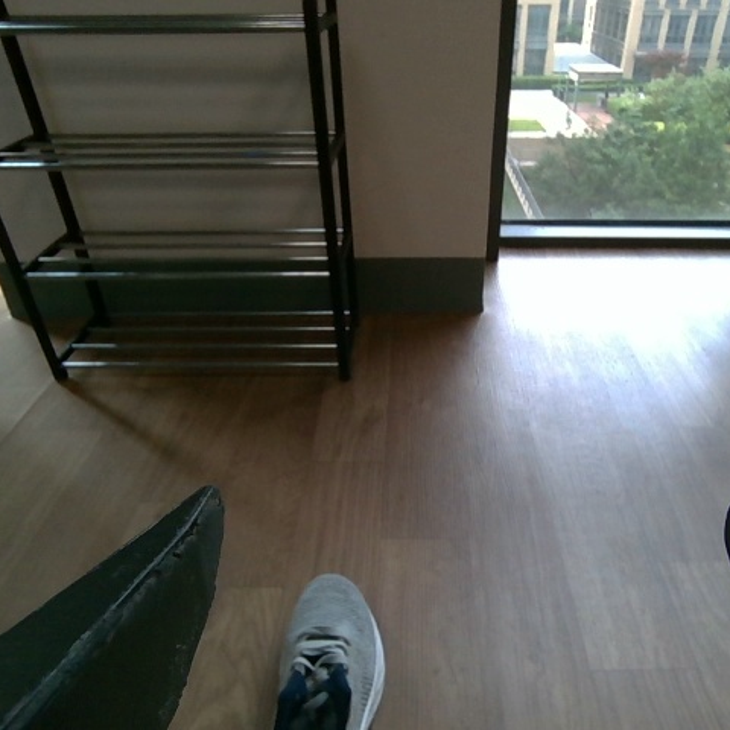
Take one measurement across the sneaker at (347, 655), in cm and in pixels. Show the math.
Physical size ≈ 9.9 cm
Opposite edges: (284, 649), (385, 659)
Size in the image = sqrt((385 - 284)^2 + (659 - 649)^2) = 101 px
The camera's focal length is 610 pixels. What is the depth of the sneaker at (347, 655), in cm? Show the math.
Depth = focal length * physical size / size in the image = 610 * 9.9 / 101 = 59.8 cm
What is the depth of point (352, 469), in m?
0.84
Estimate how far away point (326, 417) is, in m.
0.94
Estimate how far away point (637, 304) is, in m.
1.29
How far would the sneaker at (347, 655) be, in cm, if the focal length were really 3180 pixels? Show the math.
Depth = focal length * physical size / size in the image = 3180 * 9.9 / 101 = 311.7 cm
